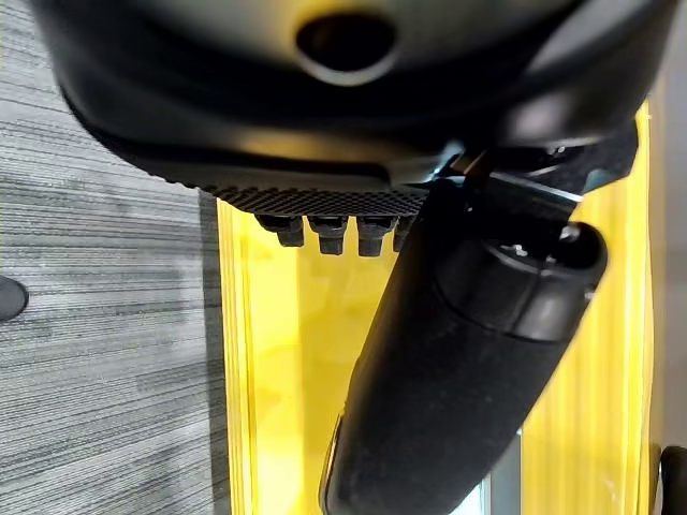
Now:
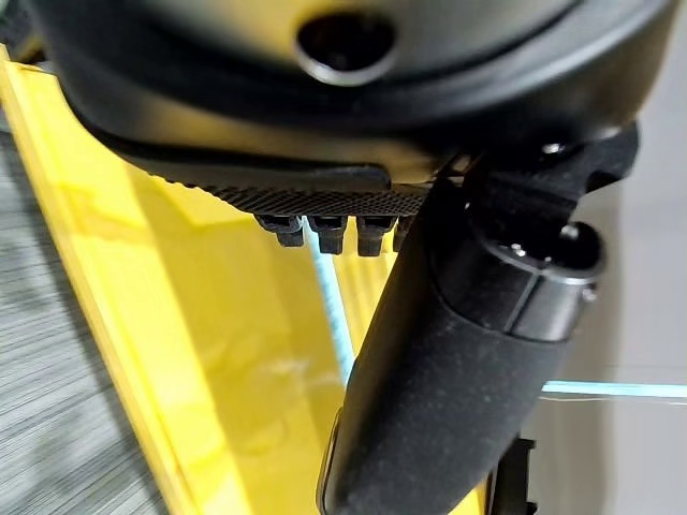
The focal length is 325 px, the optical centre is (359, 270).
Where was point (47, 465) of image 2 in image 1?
[138, 353]
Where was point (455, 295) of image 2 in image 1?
on the gripper
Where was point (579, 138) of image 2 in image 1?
on the gripper
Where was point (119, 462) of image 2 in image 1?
[197, 382]
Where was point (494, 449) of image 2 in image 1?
on the gripper
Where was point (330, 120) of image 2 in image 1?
on the gripper
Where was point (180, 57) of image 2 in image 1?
on the gripper
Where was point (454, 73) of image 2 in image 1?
on the gripper
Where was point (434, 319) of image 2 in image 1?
on the gripper
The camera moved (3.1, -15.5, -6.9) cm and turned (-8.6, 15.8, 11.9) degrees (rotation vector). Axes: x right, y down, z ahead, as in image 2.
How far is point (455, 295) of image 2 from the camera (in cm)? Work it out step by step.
In image 1: it moves with the camera, so can't triangulate
Depth by eye: about 6.5 cm
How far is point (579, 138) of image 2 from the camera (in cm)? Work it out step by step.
In image 1: it moves with the camera, so can't triangulate
Depth by eye: about 5.7 cm
